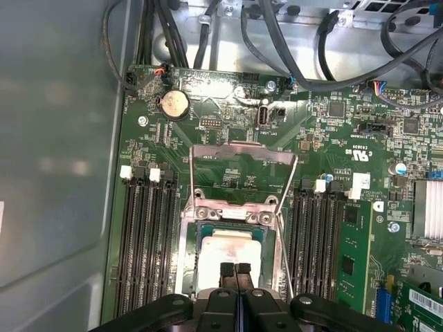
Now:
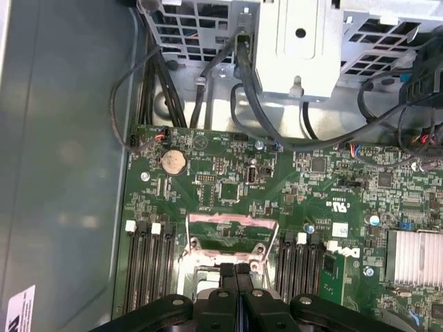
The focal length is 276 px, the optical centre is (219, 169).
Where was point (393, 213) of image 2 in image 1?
[420, 162]
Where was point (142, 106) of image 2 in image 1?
[140, 48]
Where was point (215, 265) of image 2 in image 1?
[222, 218]
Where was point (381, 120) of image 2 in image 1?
[408, 54]
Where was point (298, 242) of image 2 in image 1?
[316, 190]
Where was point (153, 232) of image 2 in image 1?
[151, 179]
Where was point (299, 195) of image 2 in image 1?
[315, 142]
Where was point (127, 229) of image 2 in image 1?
[122, 176]
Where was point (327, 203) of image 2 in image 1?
[346, 151]
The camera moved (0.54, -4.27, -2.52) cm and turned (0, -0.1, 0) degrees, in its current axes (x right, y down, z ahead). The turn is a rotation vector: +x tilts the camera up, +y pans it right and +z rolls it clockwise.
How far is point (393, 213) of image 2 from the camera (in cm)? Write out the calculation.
Same point in image 1: (420, 162)
Lens distortion: small
Corrected for the turn = (420, 162) rotated by (0, 0.1, 0) degrees = (421, 162)
Disparity in y = 162 − 213 = -51 px
Pixels from centre = 162 − 169 = -7 px
Depth = (focal length × move down − pixels from centre × move ahead) / disparity = (276 × (-4.27) − (-7) × (-2.52)) / (-51) = (-1178.52 − 17.64) / (-51) = -1196.16 / (-51) = 23.5 cm
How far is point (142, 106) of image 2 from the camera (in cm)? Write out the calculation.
Same point in image 1: (140, 48)
Lens distortion: small
Corrected for the turn = (140, 48) rotated by (0, 0.1, 0) degrees = (141, 48)
Disparity in y = 48 − 106 = -58 px
Pixels from centre = 48 − 169 = -121 px
Depth = (focal length × move down − pixels from centre × move ahead) / disparity = (276 × (-4.27) − (-121) × (-2.52)) / (-58) = (-1178.52 − 304.92) / (-58) = -1483.44 / (-58) = 25.6 cm
